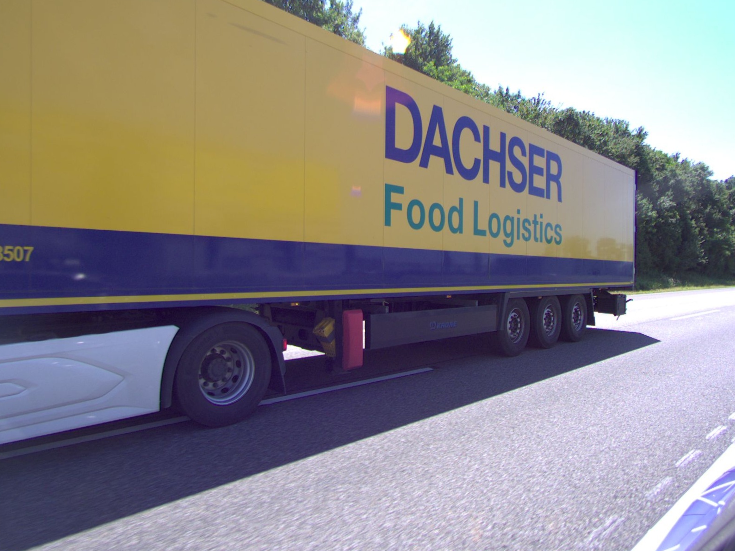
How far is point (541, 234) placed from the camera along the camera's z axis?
27.9 ft

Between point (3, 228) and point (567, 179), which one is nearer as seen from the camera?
point (3, 228)

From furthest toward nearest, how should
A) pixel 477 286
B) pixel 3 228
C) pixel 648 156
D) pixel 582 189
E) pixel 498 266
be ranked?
1. pixel 648 156
2. pixel 582 189
3. pixel 498 266
4. pixel 477 286
5. pixel 3 228

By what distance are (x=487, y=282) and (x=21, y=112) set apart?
20.1ft

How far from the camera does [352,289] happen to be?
5243mm

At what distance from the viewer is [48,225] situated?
326 cm

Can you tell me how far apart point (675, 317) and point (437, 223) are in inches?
495

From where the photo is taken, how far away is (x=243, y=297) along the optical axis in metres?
4.29

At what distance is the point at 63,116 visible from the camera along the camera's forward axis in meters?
3.29

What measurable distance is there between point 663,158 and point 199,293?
63.4 m

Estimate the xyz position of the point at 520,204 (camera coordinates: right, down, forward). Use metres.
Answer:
(2.59, -1.16, 7.94)

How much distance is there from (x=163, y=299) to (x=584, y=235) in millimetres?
8686

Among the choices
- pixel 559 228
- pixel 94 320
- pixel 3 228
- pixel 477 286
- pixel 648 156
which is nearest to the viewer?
pixel 3 228

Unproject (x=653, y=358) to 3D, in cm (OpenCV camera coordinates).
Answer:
(475, 133, 793)

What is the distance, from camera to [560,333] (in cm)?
931

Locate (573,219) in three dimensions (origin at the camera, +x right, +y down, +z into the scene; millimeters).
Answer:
(4114, -1081, 9419)

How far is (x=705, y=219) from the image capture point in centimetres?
5798

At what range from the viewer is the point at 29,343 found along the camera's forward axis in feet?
10.7

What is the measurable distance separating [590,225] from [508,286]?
3.59 m

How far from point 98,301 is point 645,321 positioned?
14.7m

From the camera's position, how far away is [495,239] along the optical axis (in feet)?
24.2

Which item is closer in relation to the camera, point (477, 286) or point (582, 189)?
point (477, 286)

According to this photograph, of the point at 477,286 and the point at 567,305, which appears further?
the point at 567,305
